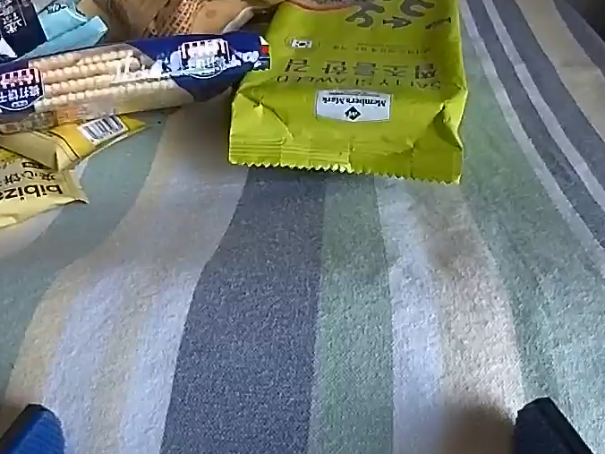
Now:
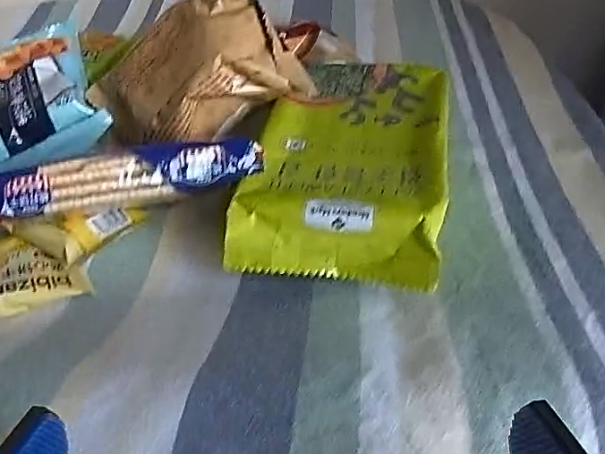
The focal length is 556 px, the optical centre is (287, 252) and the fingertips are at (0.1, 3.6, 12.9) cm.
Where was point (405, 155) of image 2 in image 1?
[418, 53]
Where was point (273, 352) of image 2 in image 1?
[287, 245]
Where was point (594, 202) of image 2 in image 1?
out of view
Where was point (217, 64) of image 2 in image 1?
out of view
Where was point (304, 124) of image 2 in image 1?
[310, 27]
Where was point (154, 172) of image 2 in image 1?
[153, 65]
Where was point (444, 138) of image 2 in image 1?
[457, 37]
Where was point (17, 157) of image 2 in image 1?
[5, 63]
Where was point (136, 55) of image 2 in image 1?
out of view
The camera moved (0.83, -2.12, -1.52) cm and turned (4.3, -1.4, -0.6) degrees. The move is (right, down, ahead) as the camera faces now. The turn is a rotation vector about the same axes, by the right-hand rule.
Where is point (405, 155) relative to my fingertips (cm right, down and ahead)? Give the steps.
Match in image 1: (418, 53)
Lens distortion: too large to triangulate
Depth by eye ~ 21.4 cm
Right of the camera ~ 4.7 cm
Down from the camera ~ -3.8 cm
Offset = (right, down, depth) - fingertips = (4.7, -3.8, 21.4) - (0.1, 3.6, 12.9) = (4.6, -7.4, 8.5) cm
Would closing now pinch that exact spot? no
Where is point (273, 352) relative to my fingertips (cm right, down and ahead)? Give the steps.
Match in image 1: (287, 245)
Lens distortion: small
With the camera's turn undone = (287, 245) rotated by (-4.3, 1.4, 0.6) degrees = (300, 287)
Shift in y = 287 - 352 = -65 px
Pixels from centre = 287 - 252 = 35 px
Depth = (focal length * move down - pixels from centre * move ahead) / shift = (556 * (-2.12) - 35 * (-1.52)) / (-65) = (-1178.72 - (-53.2)) / (-65) = -1125.52 / (-65) = 17.3 cm
Right of the camera = (x - centre x) * depth / focal length = (273 - 287) * 17.3 / 556 = -0.4 cm
Down from the camera = (y - centre y) * depth / focal length = (352 - 252) * 17.3 / 556 = 3.1 cm
Offset = (right, down, depth) - fingertips = (-0.4, 3.1, 17.3) - (0.1, 3.6, 12.9) = (-0.5, -0.5, 4.4) cm
Would closing now pinch that exact spot? no
